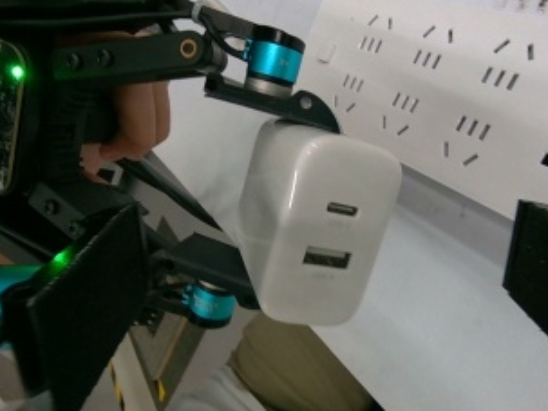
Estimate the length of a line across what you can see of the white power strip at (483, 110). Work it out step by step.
Real size ~ 9.1 cm
Edge pixels: (472, 197), (497, 11)
Size in the image = sqrt((497 - 472)**2 + (197 - 11)**2) = 188 px
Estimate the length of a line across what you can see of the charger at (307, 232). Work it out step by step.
Real size ~ 3.8 cm
Edge pixels: (282, 321), (336, 135)
Size in the image = sqrt((336 - 282)**2 + (321 - 135)**2) = 194 px
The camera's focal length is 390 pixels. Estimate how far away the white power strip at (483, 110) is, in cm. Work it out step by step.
Depth = focal length * real size / size in the image = 390 * 9.1 / 188 = 18.9 cm
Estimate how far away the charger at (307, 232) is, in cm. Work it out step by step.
Depth = focal length * real size / size in the image = 390 * 3.8 / 194 = 7.6 cm
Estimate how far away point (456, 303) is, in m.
0.208
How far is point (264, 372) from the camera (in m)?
0.475
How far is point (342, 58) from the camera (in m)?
0.255
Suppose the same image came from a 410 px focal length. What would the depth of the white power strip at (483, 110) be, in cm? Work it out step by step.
Depth = focal length * real size / size in the image = 410 * 9.1 / 188 = 19.8 cm
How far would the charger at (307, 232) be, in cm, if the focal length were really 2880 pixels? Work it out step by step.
Depth = focal length * real size / size in the image = 2880 * 3.8 / 194 = 56.4 cm
